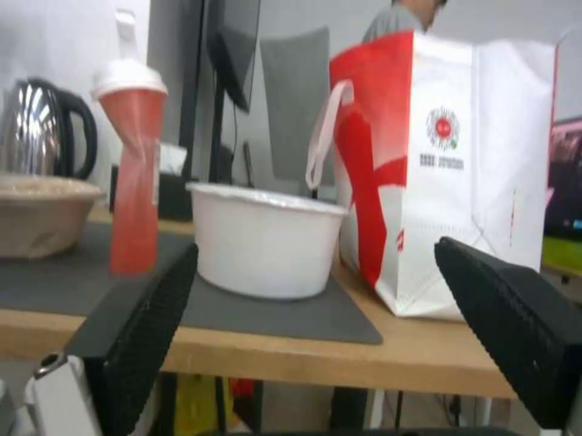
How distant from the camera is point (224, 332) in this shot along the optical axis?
0.281 meters

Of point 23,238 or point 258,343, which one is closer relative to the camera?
point 258,343

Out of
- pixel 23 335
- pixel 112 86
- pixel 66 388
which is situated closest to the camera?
pixel 66 388

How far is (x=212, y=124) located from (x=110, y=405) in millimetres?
1530

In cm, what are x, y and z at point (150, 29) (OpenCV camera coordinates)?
(-42.2, -41.7, 86.8)

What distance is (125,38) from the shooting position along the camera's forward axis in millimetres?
357

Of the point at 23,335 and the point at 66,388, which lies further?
the point at 23,335

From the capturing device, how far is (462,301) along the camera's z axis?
107 millimetres

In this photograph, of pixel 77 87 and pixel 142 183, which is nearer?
pixel 142 183

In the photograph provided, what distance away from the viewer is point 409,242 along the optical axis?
383 millimetres

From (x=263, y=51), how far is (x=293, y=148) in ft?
1.706

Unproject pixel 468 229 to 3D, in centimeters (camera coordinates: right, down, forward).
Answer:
(23.2, 1.3, 38.4)

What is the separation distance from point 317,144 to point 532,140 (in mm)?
290

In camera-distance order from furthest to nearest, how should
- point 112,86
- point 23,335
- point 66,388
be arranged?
point 112,86 → point 23,335 → point 66,388

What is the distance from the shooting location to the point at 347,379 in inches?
10.73

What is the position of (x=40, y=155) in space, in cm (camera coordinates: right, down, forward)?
(-63.4, -11.6, 73.6)

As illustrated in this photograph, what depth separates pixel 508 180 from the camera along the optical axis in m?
0.386

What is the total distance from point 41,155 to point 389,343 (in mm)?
879

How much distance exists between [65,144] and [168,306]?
90.2 cm

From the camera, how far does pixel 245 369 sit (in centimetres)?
26.3

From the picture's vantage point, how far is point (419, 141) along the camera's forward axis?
0.386 meters

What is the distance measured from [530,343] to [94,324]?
0.115m

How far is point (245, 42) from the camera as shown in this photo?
1338mm
